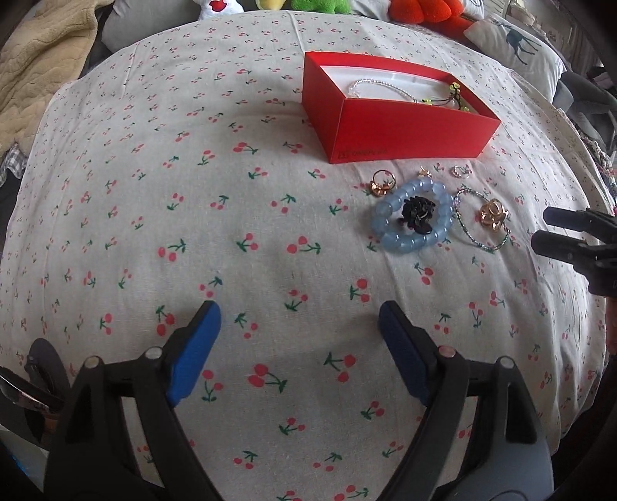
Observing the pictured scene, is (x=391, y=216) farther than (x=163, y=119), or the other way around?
(x=163, y=119)

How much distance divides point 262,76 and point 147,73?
0.22 m

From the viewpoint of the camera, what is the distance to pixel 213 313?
0.10m

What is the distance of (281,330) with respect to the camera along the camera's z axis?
112 mm

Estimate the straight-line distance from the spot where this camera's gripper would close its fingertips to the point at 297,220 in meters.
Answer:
0.05

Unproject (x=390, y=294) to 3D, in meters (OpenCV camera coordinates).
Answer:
(0.051, 0.028, 0.122)

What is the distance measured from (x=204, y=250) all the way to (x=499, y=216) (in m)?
0.23

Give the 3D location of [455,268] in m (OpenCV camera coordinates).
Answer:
(0.104, 0.017, 0.131)

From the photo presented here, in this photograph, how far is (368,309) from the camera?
0.388 ft

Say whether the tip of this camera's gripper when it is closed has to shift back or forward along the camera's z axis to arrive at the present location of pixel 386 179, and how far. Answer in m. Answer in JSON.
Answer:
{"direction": "forward", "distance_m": 0.034}

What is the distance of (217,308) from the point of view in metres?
0.11

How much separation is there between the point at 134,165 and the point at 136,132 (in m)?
0.06

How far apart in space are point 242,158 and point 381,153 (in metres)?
0.10

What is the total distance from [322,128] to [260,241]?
9.9 centimetres

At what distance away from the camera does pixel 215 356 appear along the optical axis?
0.10 m

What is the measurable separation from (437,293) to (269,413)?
113 millimetres

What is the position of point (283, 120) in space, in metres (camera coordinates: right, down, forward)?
(-0.012, -0.105, 0.183)

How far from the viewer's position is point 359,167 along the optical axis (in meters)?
0.17

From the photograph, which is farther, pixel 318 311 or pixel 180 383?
pixel 318 311

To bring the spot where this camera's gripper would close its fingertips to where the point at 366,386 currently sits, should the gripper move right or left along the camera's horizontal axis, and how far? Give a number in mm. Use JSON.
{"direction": "right", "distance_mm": 34}

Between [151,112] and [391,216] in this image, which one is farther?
[151,112]

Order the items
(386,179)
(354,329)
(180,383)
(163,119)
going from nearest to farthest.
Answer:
1. (180,383)
2. (354,329)
3. (386,179)
4. (163,119)

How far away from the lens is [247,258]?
0.13 metres

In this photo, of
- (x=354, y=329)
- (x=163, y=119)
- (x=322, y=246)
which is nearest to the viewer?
(x=354, y=329)

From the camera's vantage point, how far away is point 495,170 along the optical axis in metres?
0.18

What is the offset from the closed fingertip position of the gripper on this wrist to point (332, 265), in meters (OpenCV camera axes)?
(0.019, -0.022, 0.000)

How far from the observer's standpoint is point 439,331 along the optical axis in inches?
4.27
